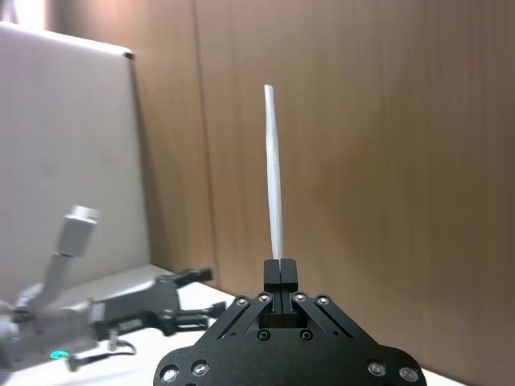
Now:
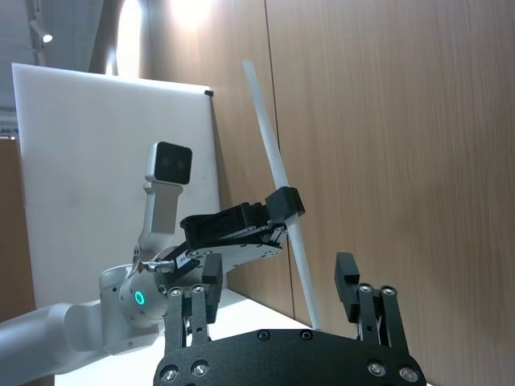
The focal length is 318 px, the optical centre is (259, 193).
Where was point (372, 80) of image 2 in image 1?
[295, 53]
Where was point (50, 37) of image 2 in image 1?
out of view
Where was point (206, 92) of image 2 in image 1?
[126, 55]
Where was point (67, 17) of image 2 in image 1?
out of view
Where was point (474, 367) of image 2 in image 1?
[372, 318]
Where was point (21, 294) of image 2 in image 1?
out of view
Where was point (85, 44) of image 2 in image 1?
out of view
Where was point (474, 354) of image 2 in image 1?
[372, 307]
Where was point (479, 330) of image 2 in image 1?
[377, 286]
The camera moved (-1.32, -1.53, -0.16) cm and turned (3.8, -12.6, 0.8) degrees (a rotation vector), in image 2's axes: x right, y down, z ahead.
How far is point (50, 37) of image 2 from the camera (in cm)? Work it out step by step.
In image 1: out of view, so can't triangulate
Depth by eye ≈ 297.8 cm
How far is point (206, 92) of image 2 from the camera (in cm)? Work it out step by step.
In image 1: (126, 55)
Lens distortion: small
Corrected for the turn = (126, 55) rotated by (-3.8, 12.6, -0.8) degrees = (203, 88)
Disparity in y = 88 - 92 = -4 px, too small to triangulate
Depth by eye ≈ 109.1 cm
